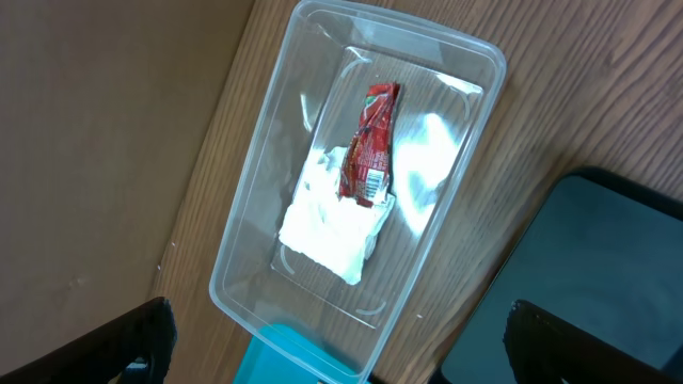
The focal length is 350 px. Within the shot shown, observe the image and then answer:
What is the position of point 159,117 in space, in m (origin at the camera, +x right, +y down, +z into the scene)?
(-0.209, -0.085, 0.401)

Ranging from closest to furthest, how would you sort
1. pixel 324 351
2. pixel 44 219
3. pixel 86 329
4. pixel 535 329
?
pixel 535 329, pixel 44 219, pixel 324 351, pixel 86 329

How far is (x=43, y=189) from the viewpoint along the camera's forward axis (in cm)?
32.7

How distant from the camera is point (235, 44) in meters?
0.443

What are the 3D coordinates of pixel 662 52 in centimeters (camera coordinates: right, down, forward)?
(27.0, -11.5, 28.6)

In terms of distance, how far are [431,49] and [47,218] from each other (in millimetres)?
409

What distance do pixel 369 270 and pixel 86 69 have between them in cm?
34.4

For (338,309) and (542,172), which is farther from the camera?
(338,309)

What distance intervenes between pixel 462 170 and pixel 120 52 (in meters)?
0.351

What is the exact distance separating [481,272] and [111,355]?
1.142 feet

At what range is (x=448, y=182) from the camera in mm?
359

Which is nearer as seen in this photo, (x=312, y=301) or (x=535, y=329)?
(x=535, y=329)

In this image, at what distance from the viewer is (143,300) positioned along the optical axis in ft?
1.789

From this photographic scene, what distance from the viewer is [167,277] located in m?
0.531

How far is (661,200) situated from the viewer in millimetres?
293

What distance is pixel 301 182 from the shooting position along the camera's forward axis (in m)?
0.414

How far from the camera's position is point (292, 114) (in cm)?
36.4
